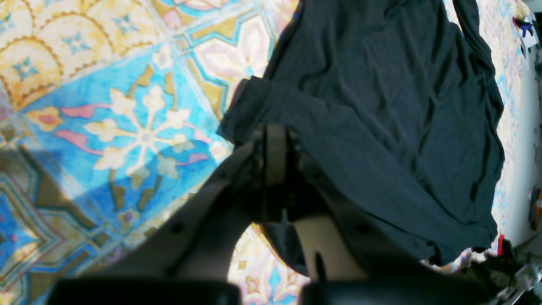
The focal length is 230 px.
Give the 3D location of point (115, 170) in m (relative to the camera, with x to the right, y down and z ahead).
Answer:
(-0.097, 0.009, 0.138)

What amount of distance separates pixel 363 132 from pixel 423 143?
141mm

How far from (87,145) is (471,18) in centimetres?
58.8

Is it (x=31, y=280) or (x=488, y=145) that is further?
(x=488, y=145)

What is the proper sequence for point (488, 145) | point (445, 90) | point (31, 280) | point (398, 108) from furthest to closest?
point (488, 145) > point (445, 90) > point (398, 108) > point (31, 280)

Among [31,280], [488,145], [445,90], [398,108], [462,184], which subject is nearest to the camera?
[31,280]

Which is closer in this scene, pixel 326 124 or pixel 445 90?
pixel 326 124

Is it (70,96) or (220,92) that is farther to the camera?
(220,92)

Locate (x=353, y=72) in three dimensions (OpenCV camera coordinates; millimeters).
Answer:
(84, -89, 248)

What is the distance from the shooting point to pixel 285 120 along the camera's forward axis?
0.665ft

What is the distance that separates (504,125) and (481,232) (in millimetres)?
333

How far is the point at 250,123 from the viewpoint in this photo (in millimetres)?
184

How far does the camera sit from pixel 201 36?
162mm

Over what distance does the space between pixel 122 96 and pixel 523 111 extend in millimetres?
1063

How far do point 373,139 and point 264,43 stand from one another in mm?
162

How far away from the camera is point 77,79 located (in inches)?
4.99

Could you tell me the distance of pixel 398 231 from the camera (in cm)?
30.8

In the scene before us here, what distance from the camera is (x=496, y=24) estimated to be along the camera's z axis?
523 millimetres

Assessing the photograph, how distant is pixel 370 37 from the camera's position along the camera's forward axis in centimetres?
26.1

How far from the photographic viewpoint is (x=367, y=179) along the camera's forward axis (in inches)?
10.63

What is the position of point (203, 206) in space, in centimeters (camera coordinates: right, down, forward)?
(-2.3, 1.6, 7.2)

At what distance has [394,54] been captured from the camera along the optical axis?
0.942 ft
